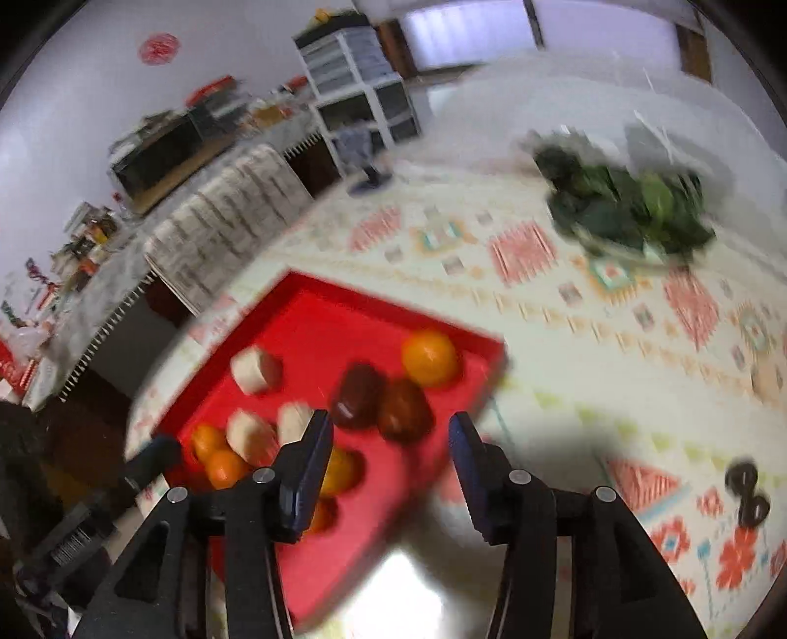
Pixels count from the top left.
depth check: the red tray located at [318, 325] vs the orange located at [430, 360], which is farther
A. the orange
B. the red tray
B. the red tray
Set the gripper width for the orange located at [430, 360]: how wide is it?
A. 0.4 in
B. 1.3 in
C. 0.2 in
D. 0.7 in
B. 1.3 in
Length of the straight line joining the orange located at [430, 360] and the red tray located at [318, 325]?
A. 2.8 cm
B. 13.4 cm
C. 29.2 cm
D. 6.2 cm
B. 13.4 cm
